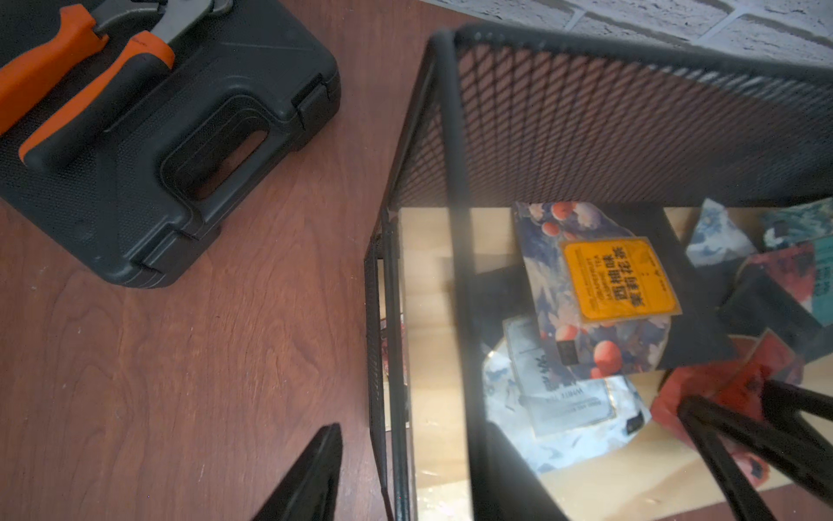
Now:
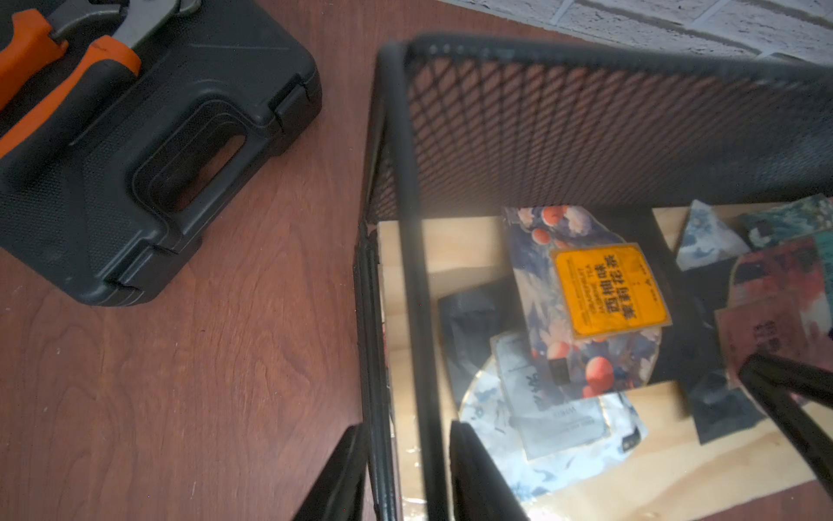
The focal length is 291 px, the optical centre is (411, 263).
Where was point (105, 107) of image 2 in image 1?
[140, 97]
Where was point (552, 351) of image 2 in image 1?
[561, 333]
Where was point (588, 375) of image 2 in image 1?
[597, 358]
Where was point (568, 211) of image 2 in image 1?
[577, 207]
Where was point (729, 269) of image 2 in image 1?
[736, 269]
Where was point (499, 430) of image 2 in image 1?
[509, 408]
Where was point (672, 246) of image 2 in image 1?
[681, 243]
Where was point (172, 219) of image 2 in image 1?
[195, 206]
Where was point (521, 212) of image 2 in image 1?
[531, 207]
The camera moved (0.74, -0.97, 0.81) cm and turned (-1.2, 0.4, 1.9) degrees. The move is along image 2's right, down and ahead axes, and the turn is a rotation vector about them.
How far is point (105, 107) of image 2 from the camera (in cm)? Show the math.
Match in image 1: (140, 97)
Lens distortion: small, but non-square pixels can throw off triangulation
Depth ≈ 19.5 cm
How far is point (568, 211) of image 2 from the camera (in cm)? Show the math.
Match in image 1: (577, 207)
Lens distortion: small
Without the rotation = (577, 207) rotated by (1.2, -0.4, -1.9) degrees = (573, 195)
Shift in y = 195 - 211 = -16 px
Pixels from centre = 195 - 263 = -68 px
Depth = (focal length · move down - pixels from centre · move ahead) / shift = (291 · (-0.97) - (-68) · 0.81) / (-16) = (-282.27 - (-55.08)) / (-16) = -227.19 / (-16) = 14.2 cm
